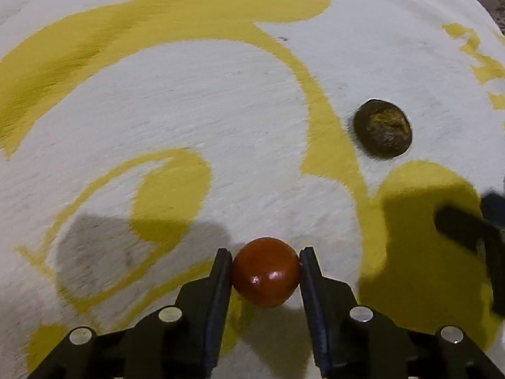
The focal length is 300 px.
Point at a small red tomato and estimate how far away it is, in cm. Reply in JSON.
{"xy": [264, 271], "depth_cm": 10.4}
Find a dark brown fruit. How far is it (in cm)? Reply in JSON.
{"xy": [381, 126], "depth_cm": 17.5}
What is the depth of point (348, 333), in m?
0.07
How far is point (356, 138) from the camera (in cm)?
19.1
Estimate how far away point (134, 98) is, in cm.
16.9
